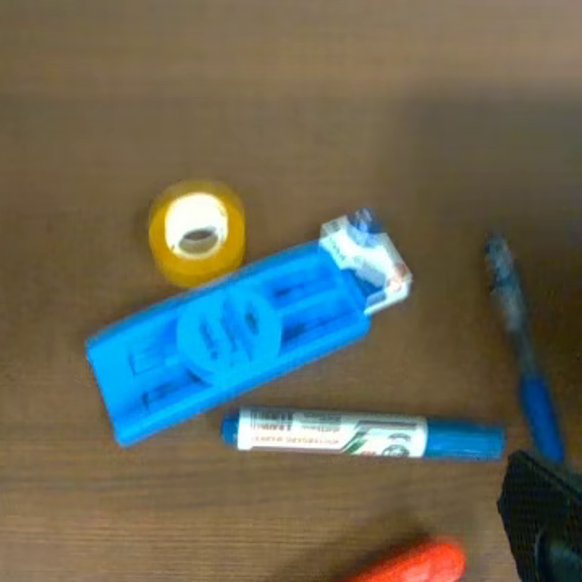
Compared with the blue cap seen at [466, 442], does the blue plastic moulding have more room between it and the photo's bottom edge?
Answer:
Yes.
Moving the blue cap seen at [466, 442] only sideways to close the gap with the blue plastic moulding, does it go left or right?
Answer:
Left.
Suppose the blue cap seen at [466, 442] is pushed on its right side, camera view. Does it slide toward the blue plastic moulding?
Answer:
Yes.
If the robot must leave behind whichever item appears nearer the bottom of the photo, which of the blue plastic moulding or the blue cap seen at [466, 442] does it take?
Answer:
The blue plastic moulding.
